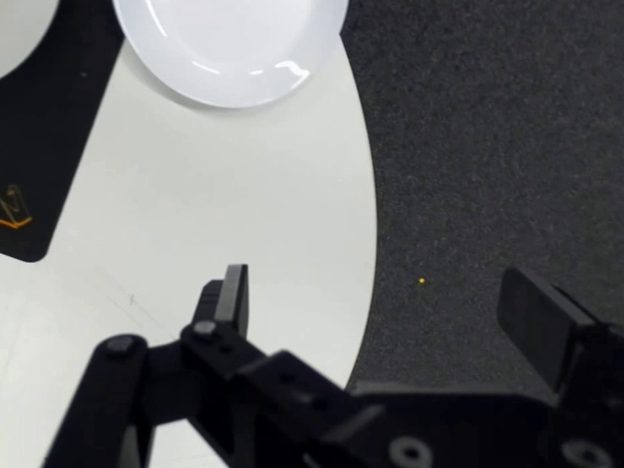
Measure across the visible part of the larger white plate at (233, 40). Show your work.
Real span ≈ 17.0 cm
Edge pixels: (132, 44), (336, 44)
Apparent span = 336 − 132 = 204 px
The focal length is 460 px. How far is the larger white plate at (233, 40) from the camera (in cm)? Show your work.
Distance = focal length × real span / apparent span = 460 × 17.0 / 204 = 38.3 cm
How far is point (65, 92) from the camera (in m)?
0.404
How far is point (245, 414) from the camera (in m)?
0.092
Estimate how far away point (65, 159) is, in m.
0.429
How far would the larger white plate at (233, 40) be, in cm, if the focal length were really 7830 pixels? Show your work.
Distance = focal length × real span / apparent span = 7830 × 17.0 / 204 = 652.5 cm
